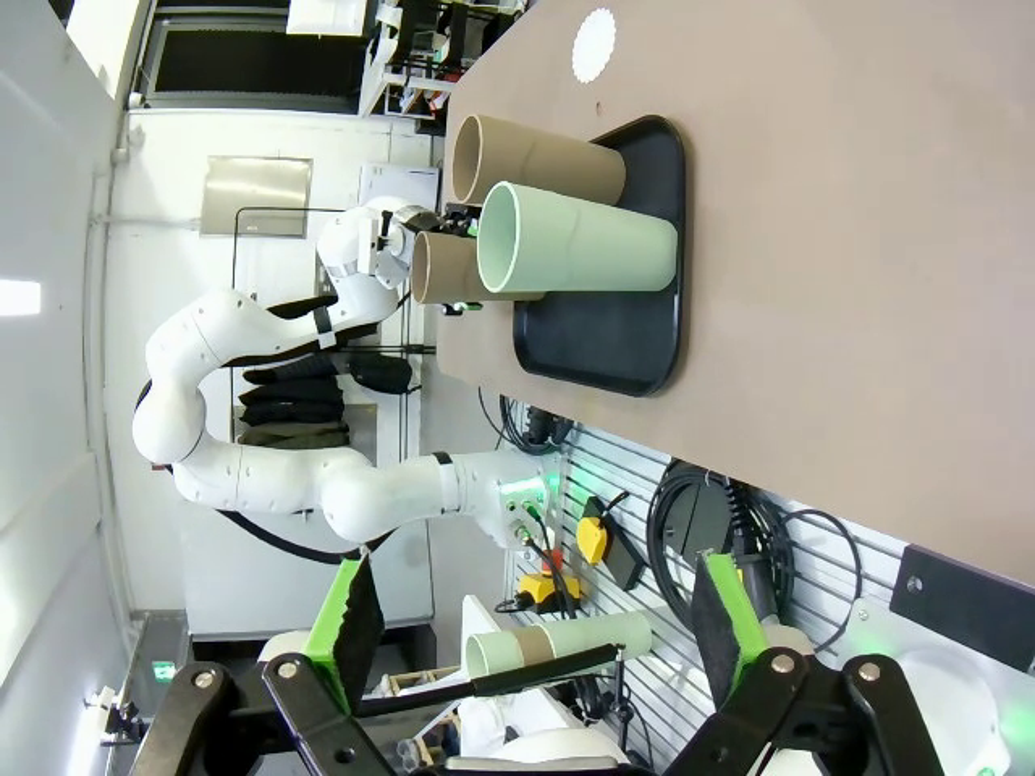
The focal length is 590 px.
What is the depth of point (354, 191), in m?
4.023
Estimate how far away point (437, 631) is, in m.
4.439
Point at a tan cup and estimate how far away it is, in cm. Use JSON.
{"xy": [494, 149], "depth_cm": 48.1}
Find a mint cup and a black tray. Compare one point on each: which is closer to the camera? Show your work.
Mint cup: pixel (544, 241), depth ~ 41.9 cm
Black tray: pixel (612, 340), depth ~ 58.9 cm
Comparison: 41.9 < 58.9
Answer: mint cup
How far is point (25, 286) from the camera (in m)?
2.204
